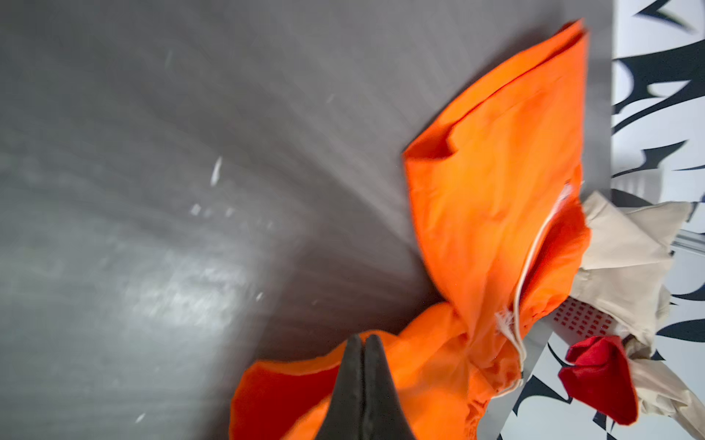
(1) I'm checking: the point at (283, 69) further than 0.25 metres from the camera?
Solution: No.
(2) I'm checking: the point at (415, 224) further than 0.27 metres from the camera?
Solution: No.
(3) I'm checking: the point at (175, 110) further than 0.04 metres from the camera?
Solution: Yes.
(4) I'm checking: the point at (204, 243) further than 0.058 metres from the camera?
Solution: Yes.
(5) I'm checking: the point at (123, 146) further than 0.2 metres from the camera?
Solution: No.
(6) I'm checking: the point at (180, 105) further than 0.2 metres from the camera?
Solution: No.
